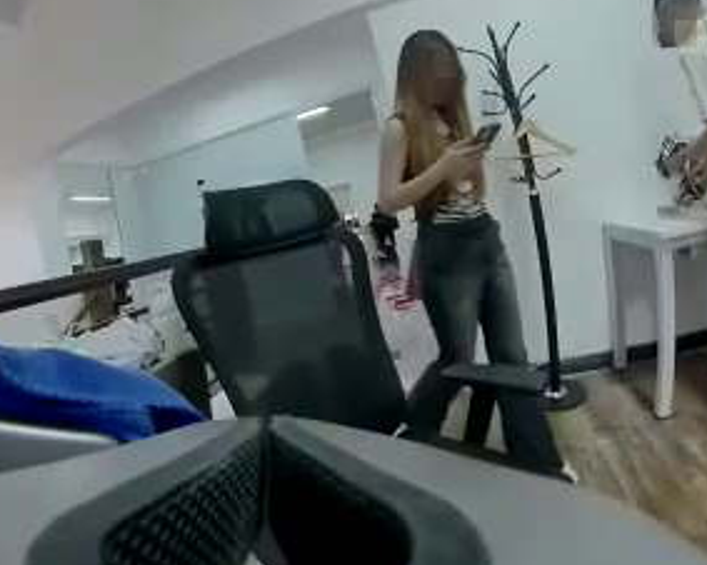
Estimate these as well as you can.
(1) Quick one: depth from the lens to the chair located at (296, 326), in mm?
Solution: The chair located at (296, 326) sits about 863 mm away.
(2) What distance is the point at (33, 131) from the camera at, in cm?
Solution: The point at (33, 131) sits about 244.7 cm away.
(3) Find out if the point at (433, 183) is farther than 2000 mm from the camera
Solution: No.
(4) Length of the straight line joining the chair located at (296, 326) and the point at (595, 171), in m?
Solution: I get 1.737 m.
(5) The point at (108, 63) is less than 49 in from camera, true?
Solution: No.
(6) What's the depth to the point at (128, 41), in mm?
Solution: About 2081 mm.
